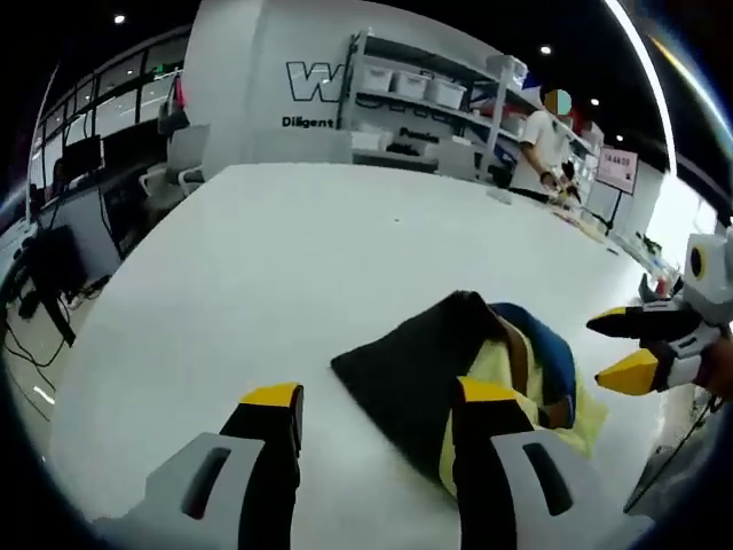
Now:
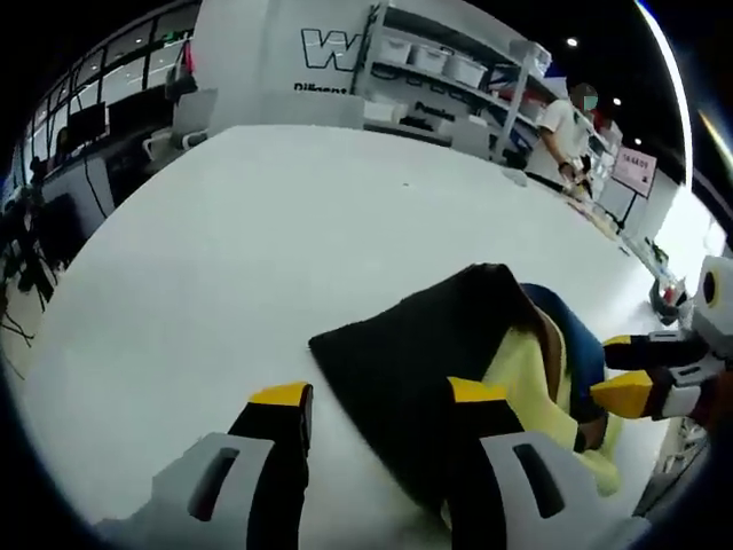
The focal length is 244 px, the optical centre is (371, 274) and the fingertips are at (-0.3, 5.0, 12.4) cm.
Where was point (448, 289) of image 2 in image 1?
[433, 315]
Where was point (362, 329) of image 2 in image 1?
[369, 351]
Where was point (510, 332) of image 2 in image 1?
[485, 343]
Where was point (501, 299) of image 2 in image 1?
[474, 320]
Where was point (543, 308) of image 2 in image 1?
[511, 321]
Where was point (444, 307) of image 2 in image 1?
[431, 330]
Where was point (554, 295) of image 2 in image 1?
[522, 309]
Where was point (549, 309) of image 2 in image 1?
[516, 321]
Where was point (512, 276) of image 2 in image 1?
[482, 301]
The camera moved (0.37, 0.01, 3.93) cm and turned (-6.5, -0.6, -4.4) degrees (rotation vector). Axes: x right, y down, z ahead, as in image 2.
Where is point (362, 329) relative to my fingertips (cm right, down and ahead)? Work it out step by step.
Match in image 1: (369, 351)
Lens distortion: small
Corrected for the turn = (369, 351) rotated by (6.5, 0.6, 4.4) degrees = (367, 321)
Parallax in y = 321 - 329 = -8 px, too small to triangulate
Depth by eye ≈ 14.8 cm
Right of the camera = (x - centre x) × depth / focal length = (362 - 371) × 14.8 / 244 = -0.5 cm
Down from the camera = (y - centre y) × depth / focal length = (329 - 274) × 14.8 / 244 = 3.3 cm
From the fingertips = (right, down, depth) - fingertips = (-0.5, 3.3, 14.8) - (-0.3, 5.0, 12.4) = (-0.2, -1.7, 2.4) cm
Is that point where the fingertips would close? no
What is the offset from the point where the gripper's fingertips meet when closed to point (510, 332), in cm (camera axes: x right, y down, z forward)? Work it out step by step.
Match in image 1: (485, 343)
Lens distortion: too large to triangulate
Depth by eye ≈ 13.1 cm
Right of the camera ≈ 8.6 cm
Down from the camera ≈ 3.6 cm
From the fingertips = (right, down, depth) - fingertips = (8.6, 3.6, 13.1) - (-0.3, 5.0, 12.4) = (8.9, -1.4, 0.7) cm
Is that point where the fingertips would close? no
